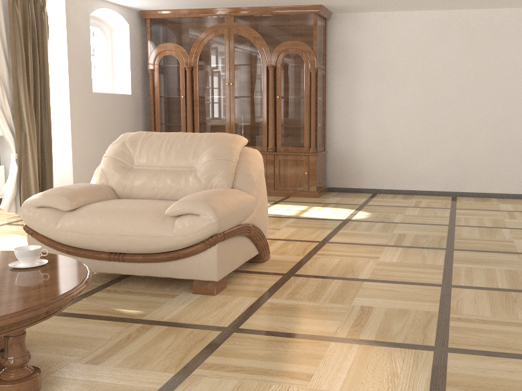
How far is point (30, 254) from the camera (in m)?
2.470
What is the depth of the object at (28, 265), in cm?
251.3
